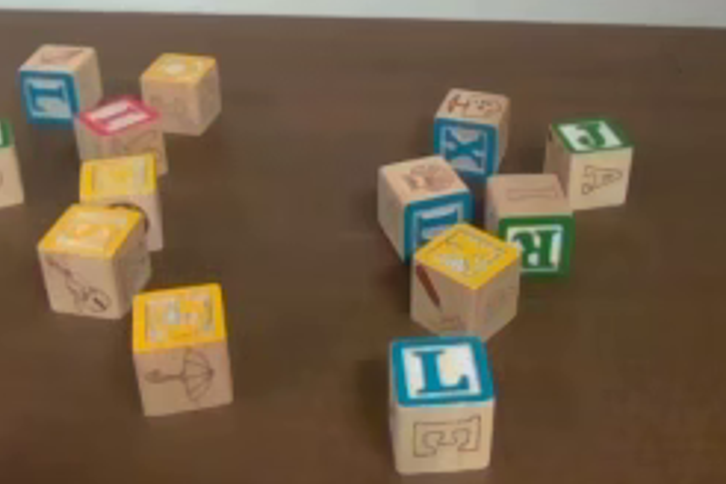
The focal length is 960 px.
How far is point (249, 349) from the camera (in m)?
0.361
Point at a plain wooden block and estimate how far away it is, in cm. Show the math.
Position in the image: (184, 75)
Edges: (181, 54), (181, 134)
Apparent size = 134 - 54 = 80 px
Real size ≈ 4.3 cm
Depth = focal length × real size / apparent size = 960 × 4.3 / 80 = 51.6 cm
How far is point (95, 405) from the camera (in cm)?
33.4
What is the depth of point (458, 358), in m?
0.313
